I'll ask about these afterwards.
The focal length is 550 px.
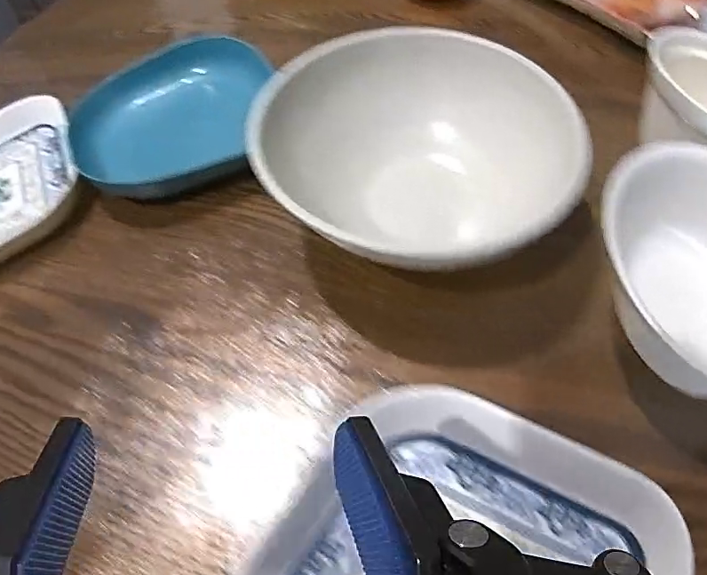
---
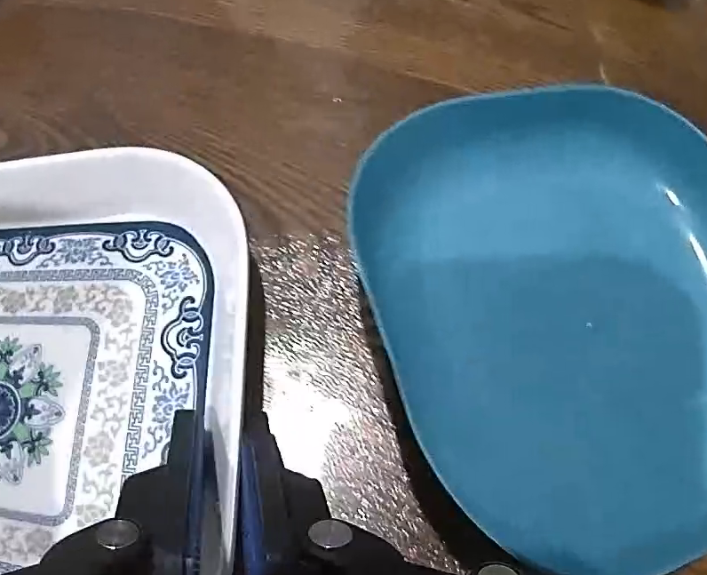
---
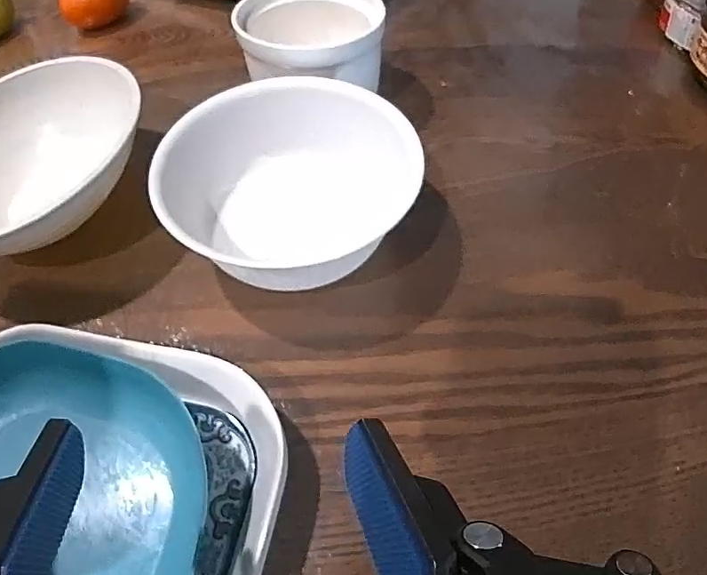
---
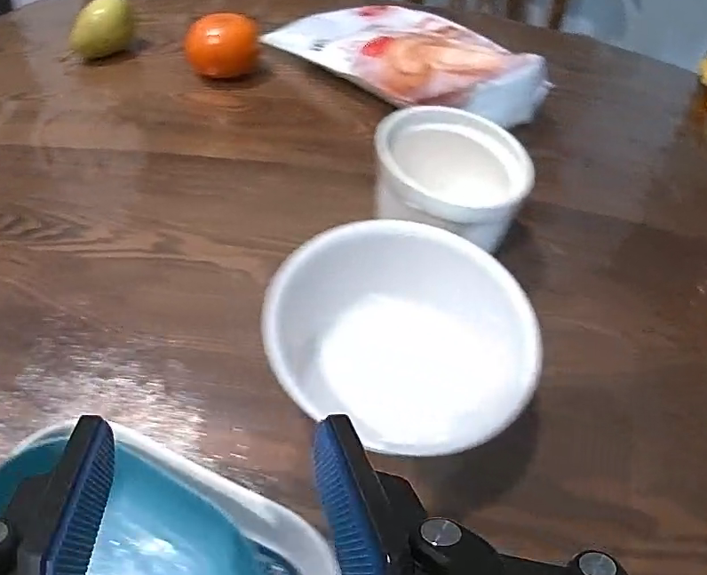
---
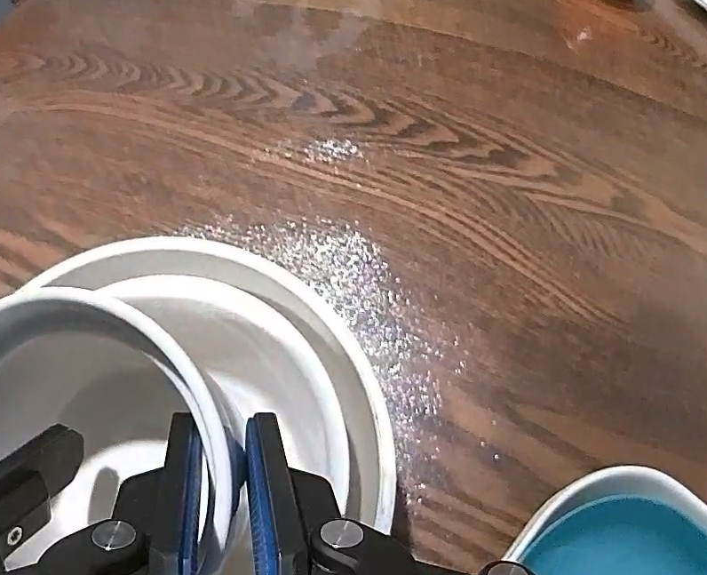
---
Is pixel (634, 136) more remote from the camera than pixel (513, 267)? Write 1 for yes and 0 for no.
1

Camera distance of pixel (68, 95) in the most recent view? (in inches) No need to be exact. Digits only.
11

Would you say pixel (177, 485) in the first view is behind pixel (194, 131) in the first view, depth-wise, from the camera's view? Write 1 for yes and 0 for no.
0

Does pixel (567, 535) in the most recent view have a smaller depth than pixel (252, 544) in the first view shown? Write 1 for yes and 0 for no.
1

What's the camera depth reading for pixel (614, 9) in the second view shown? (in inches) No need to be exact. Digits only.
9

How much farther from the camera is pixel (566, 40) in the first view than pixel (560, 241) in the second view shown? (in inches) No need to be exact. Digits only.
7

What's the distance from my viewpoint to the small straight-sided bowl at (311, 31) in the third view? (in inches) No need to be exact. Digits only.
12

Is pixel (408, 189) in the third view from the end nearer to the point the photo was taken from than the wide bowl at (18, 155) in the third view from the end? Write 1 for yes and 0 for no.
1

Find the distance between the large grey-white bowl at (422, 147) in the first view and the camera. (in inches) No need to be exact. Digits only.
11

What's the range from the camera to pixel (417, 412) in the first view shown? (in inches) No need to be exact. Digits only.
7

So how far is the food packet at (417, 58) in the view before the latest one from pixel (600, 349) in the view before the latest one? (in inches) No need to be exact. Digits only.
9

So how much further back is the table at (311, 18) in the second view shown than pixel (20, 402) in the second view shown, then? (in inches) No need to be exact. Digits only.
3

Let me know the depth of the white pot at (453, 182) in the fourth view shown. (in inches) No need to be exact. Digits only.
12

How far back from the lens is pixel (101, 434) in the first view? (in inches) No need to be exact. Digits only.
8

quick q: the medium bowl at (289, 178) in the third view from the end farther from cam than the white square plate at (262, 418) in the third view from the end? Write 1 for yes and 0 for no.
1

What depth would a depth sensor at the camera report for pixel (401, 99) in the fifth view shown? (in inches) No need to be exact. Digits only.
10

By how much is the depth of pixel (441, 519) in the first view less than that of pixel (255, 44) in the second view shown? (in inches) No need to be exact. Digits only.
4

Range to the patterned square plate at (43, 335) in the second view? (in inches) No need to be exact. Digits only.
5

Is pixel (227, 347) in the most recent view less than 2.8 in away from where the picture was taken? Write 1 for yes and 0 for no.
0

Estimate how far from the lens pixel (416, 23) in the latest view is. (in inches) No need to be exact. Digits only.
12

